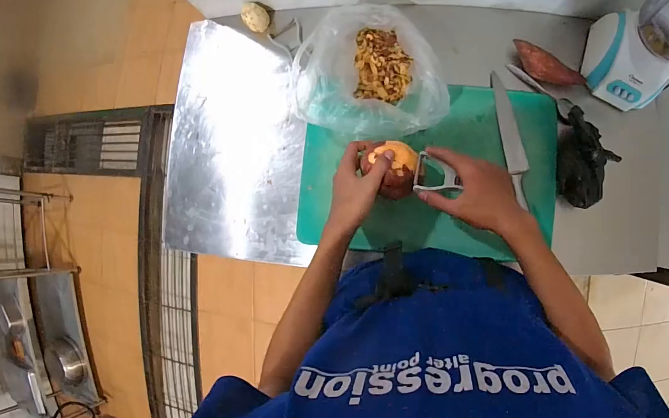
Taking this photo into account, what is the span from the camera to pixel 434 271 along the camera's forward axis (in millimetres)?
465

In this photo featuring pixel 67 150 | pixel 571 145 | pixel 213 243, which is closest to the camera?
pixel 571 145

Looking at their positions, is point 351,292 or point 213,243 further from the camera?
point 213,243

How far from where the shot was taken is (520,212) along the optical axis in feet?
1.593

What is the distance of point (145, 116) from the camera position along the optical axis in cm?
172.8

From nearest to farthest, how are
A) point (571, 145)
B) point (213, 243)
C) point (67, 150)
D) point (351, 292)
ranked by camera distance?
point (351, 292) → point (571, 145) → point (213, 243) → point (67, 150)

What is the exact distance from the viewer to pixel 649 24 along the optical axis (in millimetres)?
484

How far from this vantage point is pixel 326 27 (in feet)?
1.869

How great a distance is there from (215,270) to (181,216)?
897mm

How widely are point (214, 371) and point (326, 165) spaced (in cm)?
129.0

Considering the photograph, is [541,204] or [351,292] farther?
[541,204]

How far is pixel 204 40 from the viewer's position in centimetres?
74.2

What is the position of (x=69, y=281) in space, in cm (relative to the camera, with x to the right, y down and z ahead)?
(-142.3, 41.9, 168.7)

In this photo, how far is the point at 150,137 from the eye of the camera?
1.672 m

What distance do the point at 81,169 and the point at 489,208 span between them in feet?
7.339

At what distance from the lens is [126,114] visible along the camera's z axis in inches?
72.17

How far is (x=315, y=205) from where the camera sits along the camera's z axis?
0.675 m

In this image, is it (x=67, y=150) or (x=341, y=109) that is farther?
(x=67, y=150)

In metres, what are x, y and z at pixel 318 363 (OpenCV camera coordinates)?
(-0.014, 0.128, 0.301)

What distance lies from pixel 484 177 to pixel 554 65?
0.281 m

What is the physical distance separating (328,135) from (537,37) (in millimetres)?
470

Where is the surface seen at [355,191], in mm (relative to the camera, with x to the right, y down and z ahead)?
(30, -24, 540)

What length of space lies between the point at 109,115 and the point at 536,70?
6.908ft
